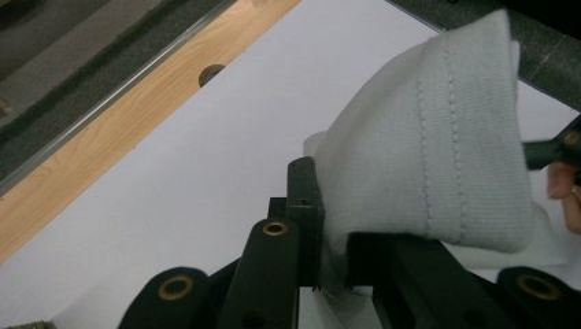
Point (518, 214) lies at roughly 65 mm from the camera.
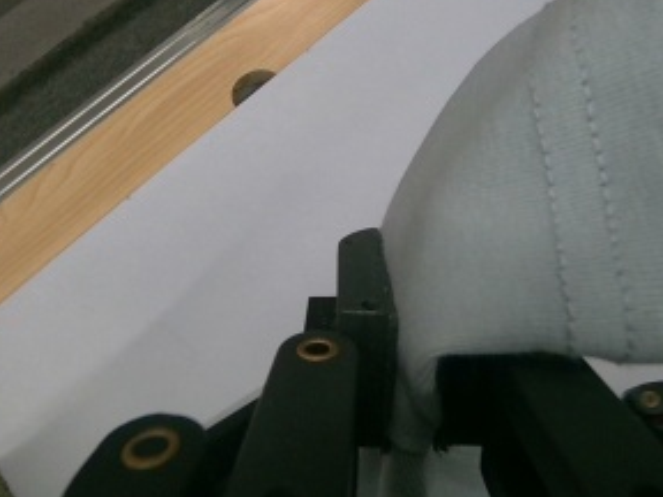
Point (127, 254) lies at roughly 391 mm from the camera.
